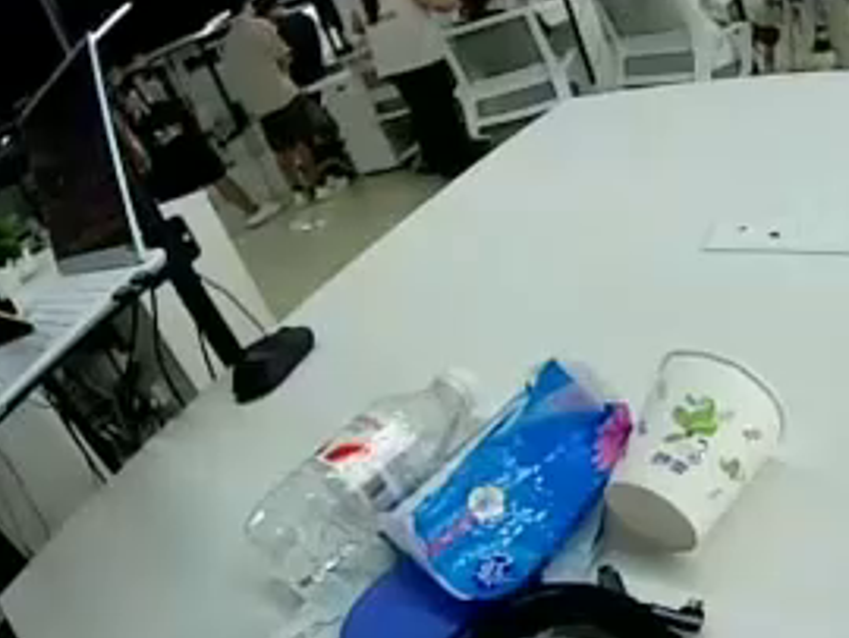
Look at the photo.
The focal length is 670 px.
Give me a length estimate for the small blue tissue packet located at [485, 523]. Answer in millimeters. No need to be exact.
About 132 millimetres.
Checking: how far is the paper cup from my camera right now, in millimeters? No need to be exact.
Estimated at 294 millimetres.
Compute the depth of the small blue tissue packet located at [485, 523] in camera coordinates. Answer in millimeters. No need to be exact.
The camera is 333 millimetres from the small blue tissue packet located at [485, 523].
